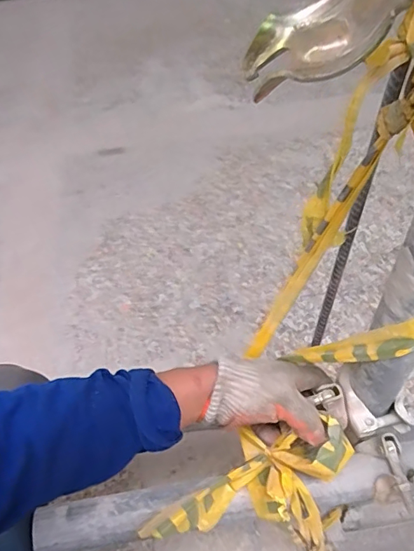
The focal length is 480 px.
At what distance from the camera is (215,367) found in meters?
0.45

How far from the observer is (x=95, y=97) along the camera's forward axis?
60.11 inches

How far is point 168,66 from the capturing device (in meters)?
1.68

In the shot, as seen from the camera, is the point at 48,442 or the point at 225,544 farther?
the point at 225,544

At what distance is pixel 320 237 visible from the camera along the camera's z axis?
40.2 centimetres

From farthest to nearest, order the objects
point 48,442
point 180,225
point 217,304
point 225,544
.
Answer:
point 180,225
point 217,304
point 225,544
point 48,442

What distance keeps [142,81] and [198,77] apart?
17.8cm

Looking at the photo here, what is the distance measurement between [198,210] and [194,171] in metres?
0.16

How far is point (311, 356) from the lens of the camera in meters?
0.46

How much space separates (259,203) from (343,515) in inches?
29.07

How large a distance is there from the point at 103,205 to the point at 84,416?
900mm

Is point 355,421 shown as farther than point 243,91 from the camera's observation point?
No

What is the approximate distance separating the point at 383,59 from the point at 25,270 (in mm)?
960

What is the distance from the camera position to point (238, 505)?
1.513 feet

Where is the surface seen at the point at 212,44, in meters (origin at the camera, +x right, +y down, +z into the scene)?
(0.019, -0.811, 1.767)

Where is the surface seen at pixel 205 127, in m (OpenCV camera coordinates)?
(-0.004, -0.420, 1.414)

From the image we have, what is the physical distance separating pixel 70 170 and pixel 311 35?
1208 millimetres

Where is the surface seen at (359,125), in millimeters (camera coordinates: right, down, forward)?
(410, -400, 1338)

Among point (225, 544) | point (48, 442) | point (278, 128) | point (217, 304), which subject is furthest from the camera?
point (278, 128)

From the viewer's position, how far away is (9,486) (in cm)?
34.0

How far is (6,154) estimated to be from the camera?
1.40 meters

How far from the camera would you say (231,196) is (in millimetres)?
1220

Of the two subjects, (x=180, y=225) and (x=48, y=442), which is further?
(x=180, y=225)
